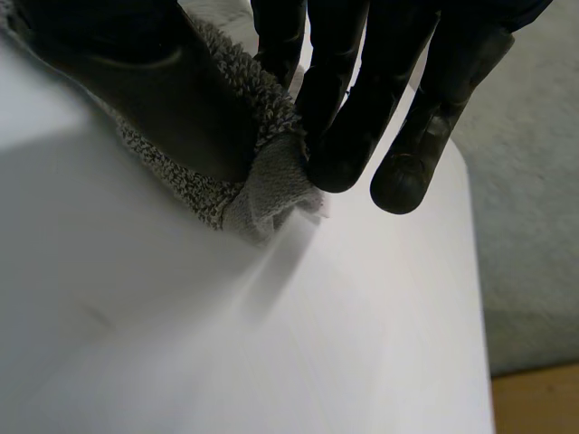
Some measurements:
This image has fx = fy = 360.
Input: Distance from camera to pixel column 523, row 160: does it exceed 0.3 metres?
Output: Yes.
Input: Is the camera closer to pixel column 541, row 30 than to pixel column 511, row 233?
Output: Yes.
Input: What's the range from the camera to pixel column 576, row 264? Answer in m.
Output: The depth is 0.690 metres.
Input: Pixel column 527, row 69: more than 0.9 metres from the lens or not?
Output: No.
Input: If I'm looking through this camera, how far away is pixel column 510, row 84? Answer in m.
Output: Around 0.585 metres.
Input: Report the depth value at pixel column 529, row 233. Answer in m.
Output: Around 0.696 metres.
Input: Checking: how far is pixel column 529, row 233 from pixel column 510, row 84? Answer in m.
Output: Around 0.297 metres, point to point.
